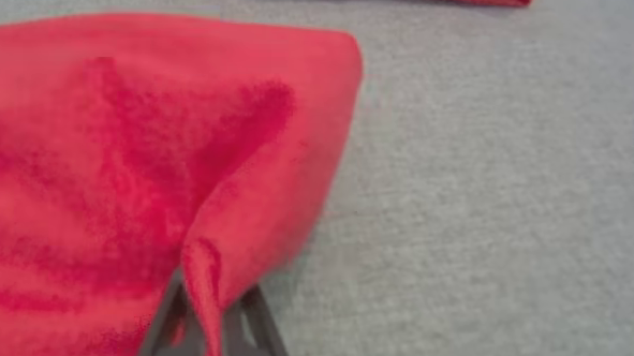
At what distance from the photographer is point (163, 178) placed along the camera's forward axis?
11.9 cm

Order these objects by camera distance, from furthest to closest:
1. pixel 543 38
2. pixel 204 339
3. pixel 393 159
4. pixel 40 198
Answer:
pixel 543 38 → pixel 393 159 → pixel 40 198 → pixel 204 339

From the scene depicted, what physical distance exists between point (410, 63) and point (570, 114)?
0.171 feet

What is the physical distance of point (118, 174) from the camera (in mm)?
118

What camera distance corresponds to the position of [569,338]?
0.123 m

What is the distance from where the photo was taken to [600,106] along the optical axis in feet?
0.629

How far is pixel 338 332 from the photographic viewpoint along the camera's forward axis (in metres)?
0.115

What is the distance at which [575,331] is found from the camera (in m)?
0.125

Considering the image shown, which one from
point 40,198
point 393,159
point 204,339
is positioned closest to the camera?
point 204,339

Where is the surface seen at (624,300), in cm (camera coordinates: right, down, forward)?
(7.1, 2.9, 13.3)

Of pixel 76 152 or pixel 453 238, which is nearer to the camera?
pixel 76 152

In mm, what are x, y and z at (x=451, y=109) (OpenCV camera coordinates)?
(40, -21, 179)

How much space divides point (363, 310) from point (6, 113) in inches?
3.83

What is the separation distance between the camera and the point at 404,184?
15.1cm

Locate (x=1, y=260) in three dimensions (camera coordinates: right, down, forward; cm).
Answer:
(-6.8, 1.7, 10.3)

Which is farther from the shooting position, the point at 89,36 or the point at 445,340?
the point at 89,36

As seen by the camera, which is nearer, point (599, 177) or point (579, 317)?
point (579, 317)

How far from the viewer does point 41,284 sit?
0.101 m

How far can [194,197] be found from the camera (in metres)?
0.118

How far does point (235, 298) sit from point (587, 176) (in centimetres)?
11.6

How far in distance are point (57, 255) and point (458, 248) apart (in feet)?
0.315

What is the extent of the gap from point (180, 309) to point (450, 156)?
100mm

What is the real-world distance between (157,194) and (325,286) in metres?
0.045
